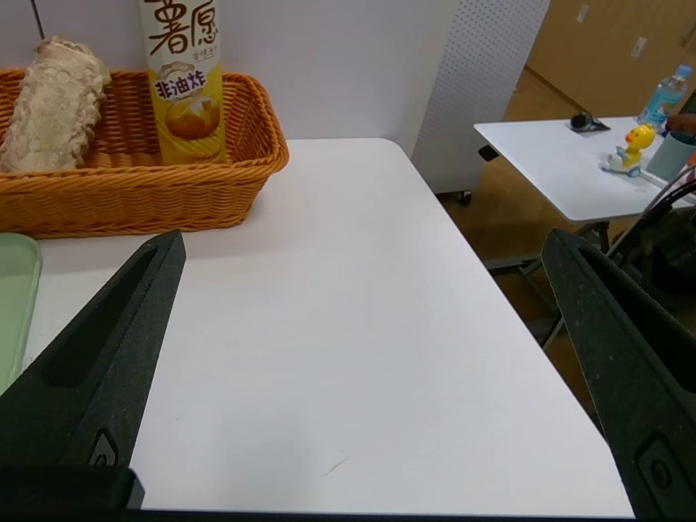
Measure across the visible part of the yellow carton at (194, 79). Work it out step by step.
Physical span: about 6.0 cm
Edge pixels: (149, 83), (222, 78)
Apparent span = sqrt((222 - 149)^2 + (83 - 78)^2) = 73 px
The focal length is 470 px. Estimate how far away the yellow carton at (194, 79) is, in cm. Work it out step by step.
Depth = focal length * physical span / apparent span = 470 * 6.0 / 73 = 38.6 cm
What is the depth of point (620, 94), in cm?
255.7
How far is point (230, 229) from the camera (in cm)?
46.7
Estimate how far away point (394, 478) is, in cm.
30.4
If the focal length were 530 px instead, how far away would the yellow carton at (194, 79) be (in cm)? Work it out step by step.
Depth = focal length * physical span / apparent span = 530 * 6.0 / 73 = 43.6 cm
